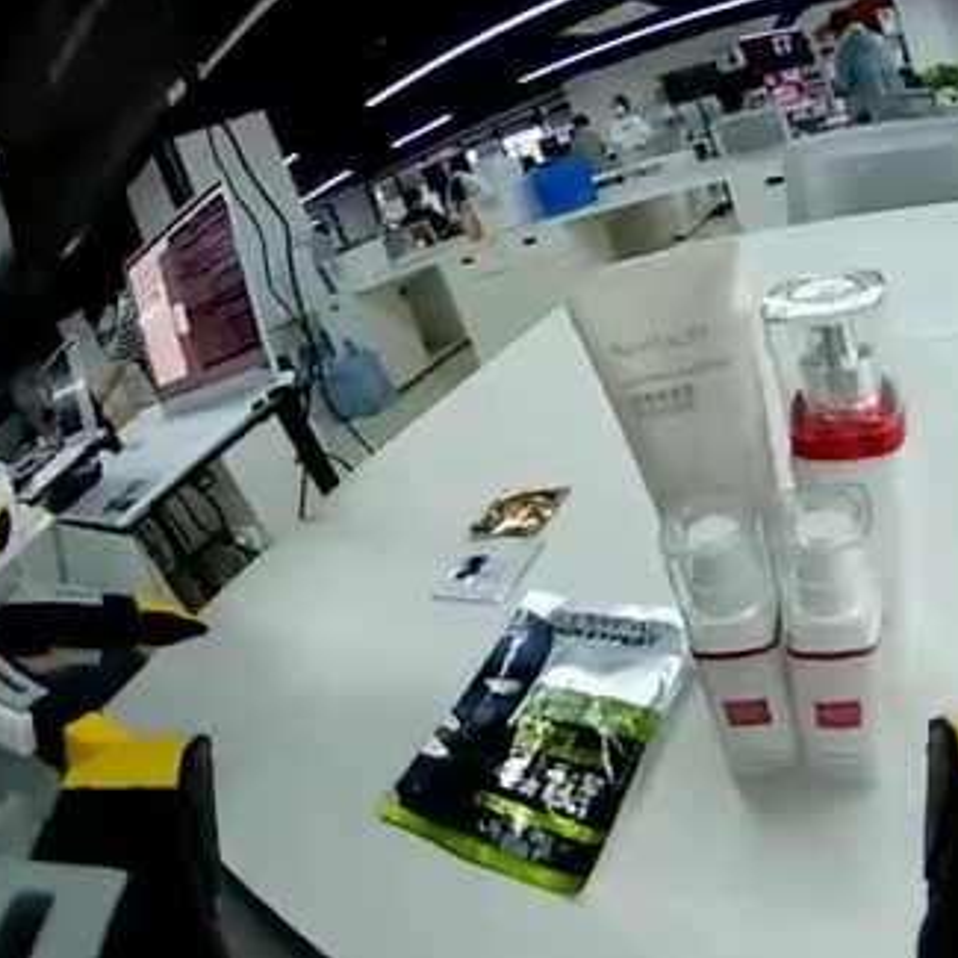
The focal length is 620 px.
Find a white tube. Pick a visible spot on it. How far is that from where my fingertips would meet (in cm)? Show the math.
Where the fingertips would meet: pixel (619, 711), depth ≈ 12.8 cm
White tube: pixel (664, 325), depth ≈ 18.9 cm
Ahead = object depth - fingertip depth = 18.9 - 12.8 = 6.1 cm
Right of the fingertips ≈ 1.9 cm
Down from the fingertips ≈ -9.7 cm
Total distance = √(ahead² + right² + down²) = √(6.1² + 1.9² + (-9.7)²) = 11.6 cm
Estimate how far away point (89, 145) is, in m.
0.45
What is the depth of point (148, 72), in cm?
37.2
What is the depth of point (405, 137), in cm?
493.0
